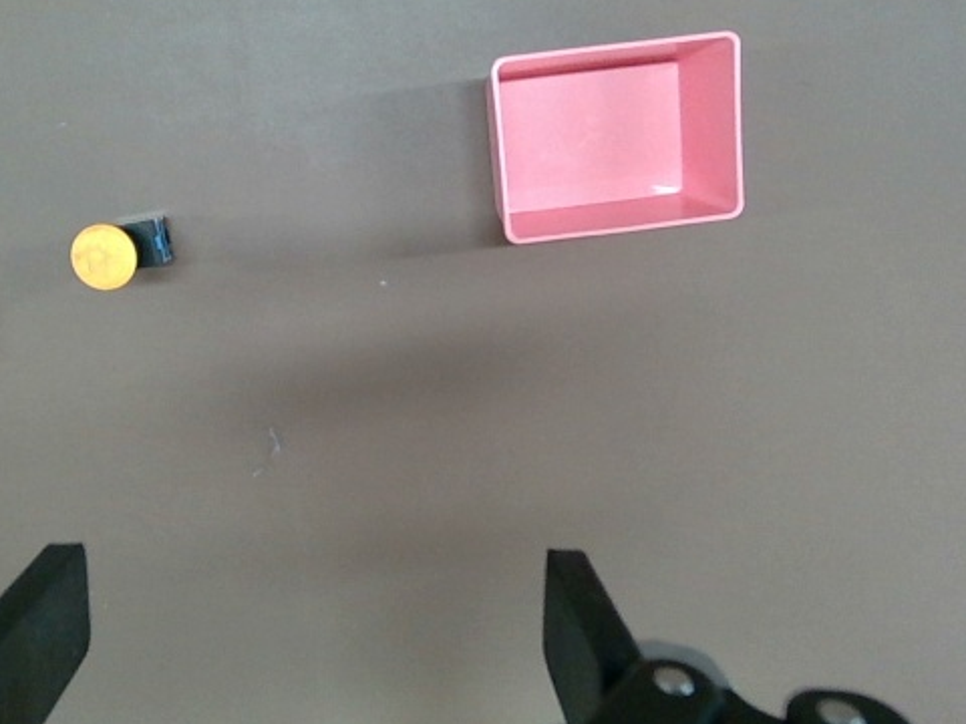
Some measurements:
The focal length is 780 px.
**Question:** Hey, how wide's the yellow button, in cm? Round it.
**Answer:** about 4 centimetres

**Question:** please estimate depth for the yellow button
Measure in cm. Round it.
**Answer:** about 45 centimetres

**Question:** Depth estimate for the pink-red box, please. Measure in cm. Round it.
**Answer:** about 52 centimetres

